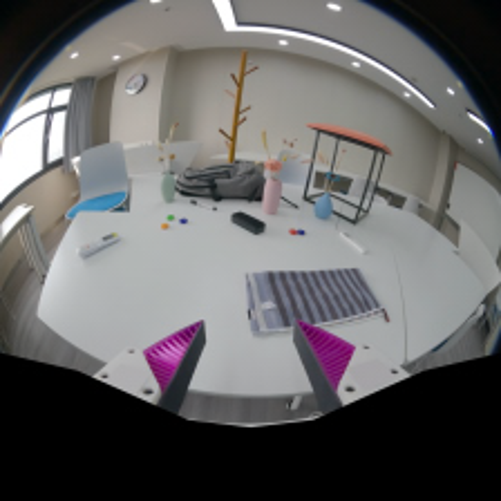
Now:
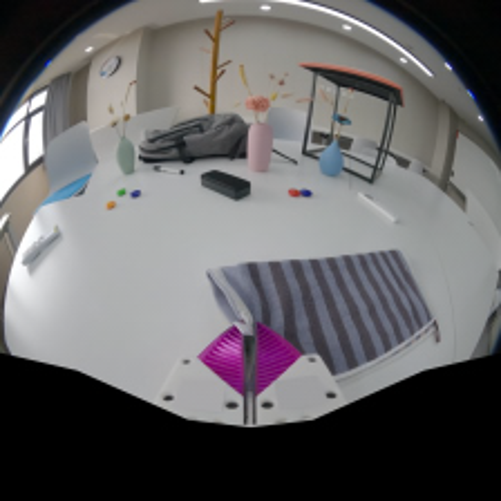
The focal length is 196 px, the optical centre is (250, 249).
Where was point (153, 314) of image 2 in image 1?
[214, 291]
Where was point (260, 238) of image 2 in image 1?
[271, 258]
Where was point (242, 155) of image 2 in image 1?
[258, 199]
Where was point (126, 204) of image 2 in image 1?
[174, 228]
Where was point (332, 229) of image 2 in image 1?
[315, 256]
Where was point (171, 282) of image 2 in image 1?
[222, 277]
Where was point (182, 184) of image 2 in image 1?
[216, 219]
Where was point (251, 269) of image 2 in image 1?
[269, 274]
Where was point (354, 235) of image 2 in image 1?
[330, 260]
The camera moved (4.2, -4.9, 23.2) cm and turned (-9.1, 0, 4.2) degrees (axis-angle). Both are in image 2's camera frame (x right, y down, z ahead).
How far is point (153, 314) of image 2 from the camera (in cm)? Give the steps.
In image 1: (214, 291)
Lens distortion: too large to triangulate
Depth ≈ 21.1 cm
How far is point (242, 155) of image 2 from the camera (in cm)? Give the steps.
In image 1: (258, 199)
Lens distortion: too large to triangulate
Depth ≈ 68.6 cm
